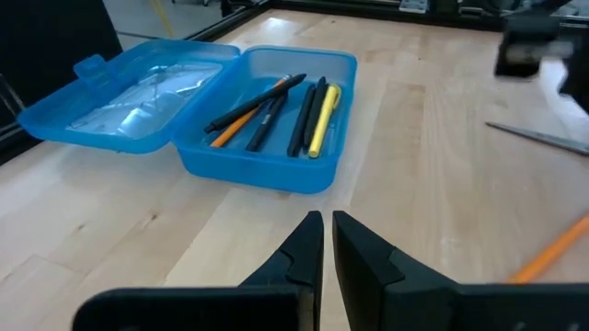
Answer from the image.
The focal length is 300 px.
Operator: Find the distance between the surface at x=107, y=29 and the camera. Answer in cm. Reply in plain English.
Robot: The depth is 211 cm.
Operator: Has the surface at x=244, y=90 got more than 20 cm of space between it and the camera? Reply YES or NO.
Robot: YES
Operator: I'd like the distance from the camera to the surface at x=331, y=163. Answer in cm. Reply in plain English.
Robot: It's 21 cm away.
Operator: Would you say the surface at x=518, y=270 or the surface at x=256, y=107 is farther from the camera? Reply in plain English.
Robot: That's the surface at x=256, y=107.
Operator: Estimate the real-world distance between the surface at x=244, y=90 and the surface at x=253, y=267. Answer in cm. Reply in plain English.
Robot: Close to 23 cm.
Operator: How far is the surface at x=502, y=224 located from the surface at x=107, y=29 (cm)? Reply in plain English.
Robot: ~263 cm
